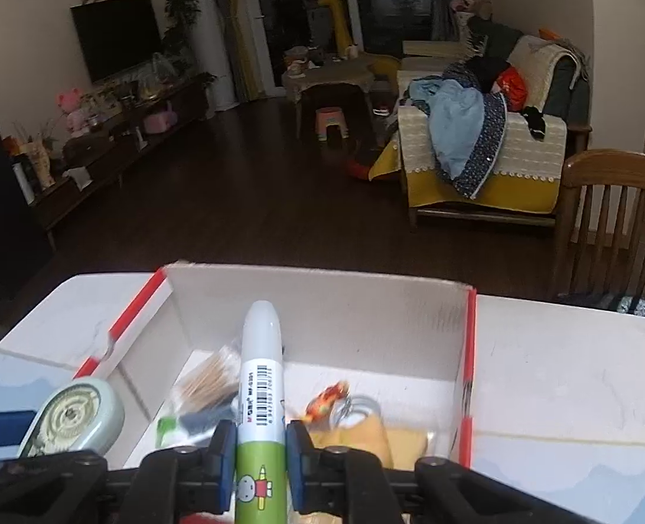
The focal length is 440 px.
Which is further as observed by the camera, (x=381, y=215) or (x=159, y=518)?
(x=381, y=215)

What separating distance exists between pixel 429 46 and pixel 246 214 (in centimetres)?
289.2

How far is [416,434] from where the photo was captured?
31.6 cm

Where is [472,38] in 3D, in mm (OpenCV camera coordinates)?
(1127, -1651, 2786)

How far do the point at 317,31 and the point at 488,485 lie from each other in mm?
4913

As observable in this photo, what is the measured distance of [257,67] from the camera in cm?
457.9

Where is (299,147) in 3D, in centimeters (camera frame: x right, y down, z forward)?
(-15.1, -83.8, 315.7)

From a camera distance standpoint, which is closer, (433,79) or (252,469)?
(252,469)

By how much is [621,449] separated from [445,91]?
1.639m

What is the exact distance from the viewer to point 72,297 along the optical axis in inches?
22.36

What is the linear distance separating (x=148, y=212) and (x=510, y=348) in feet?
8.201

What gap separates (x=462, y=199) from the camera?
1.846 meters

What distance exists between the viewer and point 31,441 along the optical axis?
6.50 inches

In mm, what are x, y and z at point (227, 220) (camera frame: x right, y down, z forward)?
(-503, -231, 2326)

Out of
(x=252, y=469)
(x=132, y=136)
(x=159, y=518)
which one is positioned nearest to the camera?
(x=159, y=518)

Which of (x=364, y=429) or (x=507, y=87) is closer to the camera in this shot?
(x=364, y=429)

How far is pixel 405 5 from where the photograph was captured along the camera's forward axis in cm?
396.7

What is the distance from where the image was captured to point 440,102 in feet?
5.273

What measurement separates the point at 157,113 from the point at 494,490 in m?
3.938

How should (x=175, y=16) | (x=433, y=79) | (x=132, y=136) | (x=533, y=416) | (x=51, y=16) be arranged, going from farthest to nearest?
(x=175, y=16), (x=132, y=136), (x=51, y=16), (x=433, y=79), (x=533, y=416)

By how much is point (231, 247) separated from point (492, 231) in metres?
1.240

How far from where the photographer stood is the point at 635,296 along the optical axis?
0.915 meters

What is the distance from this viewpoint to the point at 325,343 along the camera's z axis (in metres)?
0.397
